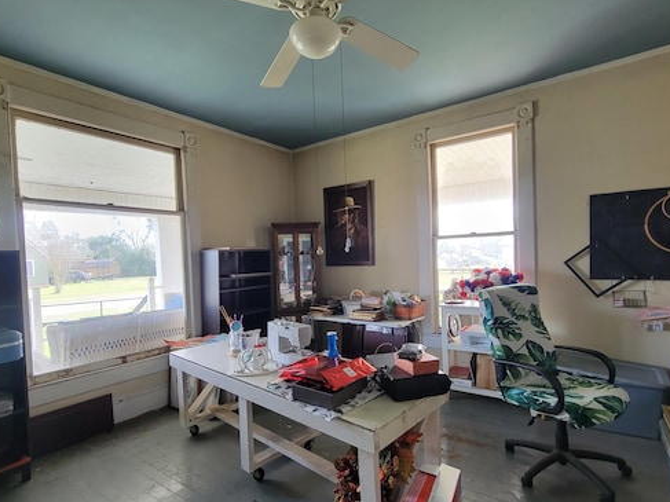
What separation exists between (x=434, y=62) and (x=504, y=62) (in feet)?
1.78

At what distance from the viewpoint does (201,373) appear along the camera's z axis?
7.13 ft

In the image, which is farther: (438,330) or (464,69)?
(438,330)

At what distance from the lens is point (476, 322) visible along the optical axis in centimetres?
334

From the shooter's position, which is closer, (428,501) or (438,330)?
(428,501)

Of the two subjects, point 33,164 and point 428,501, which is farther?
point 33,164

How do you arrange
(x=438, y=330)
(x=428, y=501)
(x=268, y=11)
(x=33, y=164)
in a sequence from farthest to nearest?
(x=438, y=330)
(x=33, y=164)
(x=268, y=11)
(x=428, y=501)

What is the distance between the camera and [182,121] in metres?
3.62

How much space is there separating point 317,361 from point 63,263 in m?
2.30

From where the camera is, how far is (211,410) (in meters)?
2.73

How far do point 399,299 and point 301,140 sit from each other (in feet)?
7.65

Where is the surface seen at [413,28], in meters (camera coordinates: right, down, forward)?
(0.50, -1.40, 2.34)

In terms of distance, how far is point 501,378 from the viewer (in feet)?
7.31

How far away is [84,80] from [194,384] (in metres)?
2.60

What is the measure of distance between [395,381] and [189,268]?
2676 mm

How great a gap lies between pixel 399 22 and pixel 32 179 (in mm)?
2833

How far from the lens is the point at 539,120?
10.3 ft

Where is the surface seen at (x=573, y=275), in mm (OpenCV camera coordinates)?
(2005, 219, 2991)

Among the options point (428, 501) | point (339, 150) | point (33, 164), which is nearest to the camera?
point (428, 501)

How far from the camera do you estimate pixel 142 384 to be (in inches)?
124

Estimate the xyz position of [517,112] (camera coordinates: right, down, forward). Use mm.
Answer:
(1607, -1209, 3208)

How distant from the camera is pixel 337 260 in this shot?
4.42 metres

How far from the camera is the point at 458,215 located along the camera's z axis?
360 centimetres
